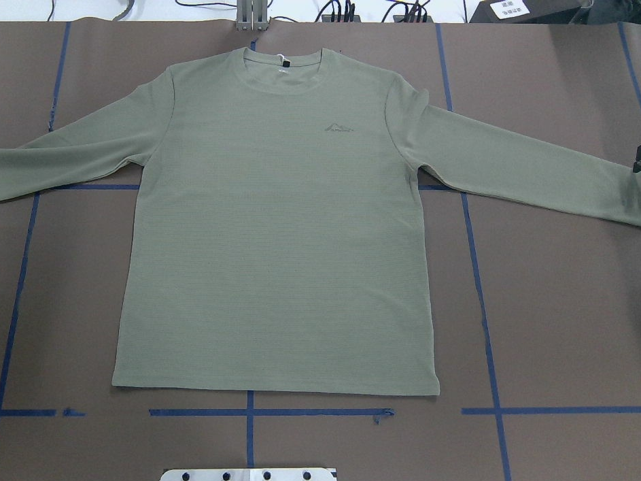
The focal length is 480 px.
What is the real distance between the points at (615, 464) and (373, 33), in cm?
90.3
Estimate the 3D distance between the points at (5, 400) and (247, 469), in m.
0.403
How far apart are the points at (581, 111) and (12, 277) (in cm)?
114.7
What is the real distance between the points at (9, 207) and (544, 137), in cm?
104.0
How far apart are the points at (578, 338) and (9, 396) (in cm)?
94.4
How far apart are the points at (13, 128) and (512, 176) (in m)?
0.971
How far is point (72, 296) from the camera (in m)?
0.822
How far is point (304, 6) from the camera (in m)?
1.201
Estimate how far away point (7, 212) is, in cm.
87.4
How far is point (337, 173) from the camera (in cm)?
90.5
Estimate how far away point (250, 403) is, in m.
0.762
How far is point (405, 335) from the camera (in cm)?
79.9
